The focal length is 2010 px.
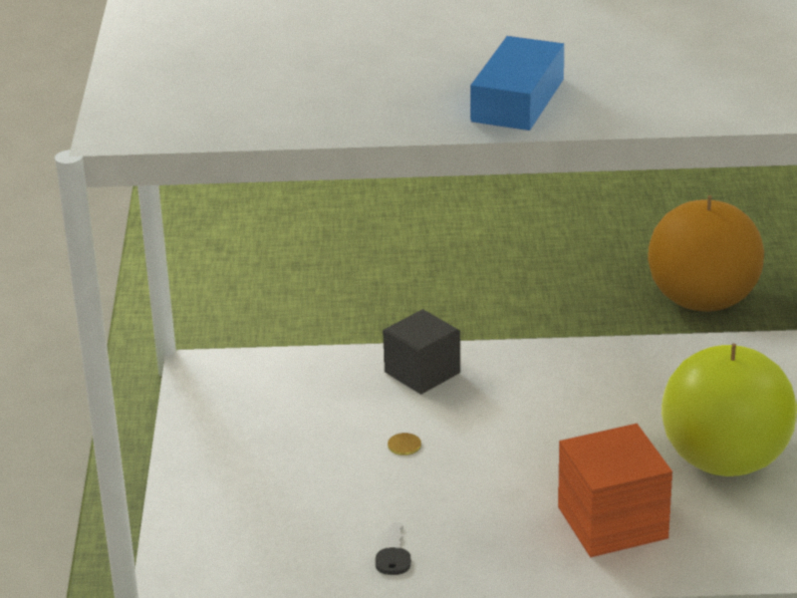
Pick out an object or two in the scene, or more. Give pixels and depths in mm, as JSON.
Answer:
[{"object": "block", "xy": [614, 489], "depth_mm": 1075}, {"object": "cube", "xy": [421, 351], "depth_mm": 1210}]

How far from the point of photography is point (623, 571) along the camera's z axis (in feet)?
3.561

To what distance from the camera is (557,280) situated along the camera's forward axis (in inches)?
53.68

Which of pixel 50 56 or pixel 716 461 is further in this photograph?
pixel 50 56

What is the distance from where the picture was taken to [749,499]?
1134 mm

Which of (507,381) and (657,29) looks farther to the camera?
(507,381)

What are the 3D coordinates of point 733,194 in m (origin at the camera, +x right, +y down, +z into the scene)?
(0.243, -0.075, 1.454)

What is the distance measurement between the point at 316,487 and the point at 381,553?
73mm

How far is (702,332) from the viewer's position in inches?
51.42

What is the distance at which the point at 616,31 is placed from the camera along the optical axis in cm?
101.2

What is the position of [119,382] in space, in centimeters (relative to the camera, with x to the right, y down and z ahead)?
(-17.7, 5.3, 127.6)

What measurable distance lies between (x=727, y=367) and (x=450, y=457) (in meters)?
0.171

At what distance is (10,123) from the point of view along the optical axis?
3.114 m

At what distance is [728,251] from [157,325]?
1.199 feet

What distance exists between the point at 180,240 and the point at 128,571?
419 mm

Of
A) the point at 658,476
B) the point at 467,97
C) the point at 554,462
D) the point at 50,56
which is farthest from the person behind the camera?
the point at 50,56

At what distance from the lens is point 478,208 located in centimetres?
144.7

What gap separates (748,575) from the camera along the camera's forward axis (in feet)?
3.543
